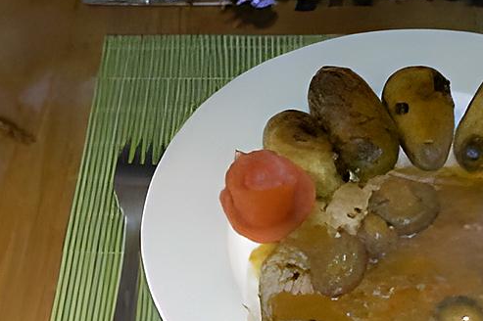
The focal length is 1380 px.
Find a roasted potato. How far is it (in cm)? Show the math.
Location: (354, 122)
Edges: (322, 68), (382, 171)
Apparent span = sqrt((382 - 322)^2 + (171 - 68)^2) = 119 px
Actual span: about 5.8 cm
Depth = focal length * actual span / apparent span = 1380 * 5.8 / 119 = 67.3 cm
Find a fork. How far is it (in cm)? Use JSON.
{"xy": [126, 299], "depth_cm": 65.2}
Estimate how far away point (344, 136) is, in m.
0.66
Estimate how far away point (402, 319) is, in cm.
61.7
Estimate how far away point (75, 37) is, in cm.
75.8
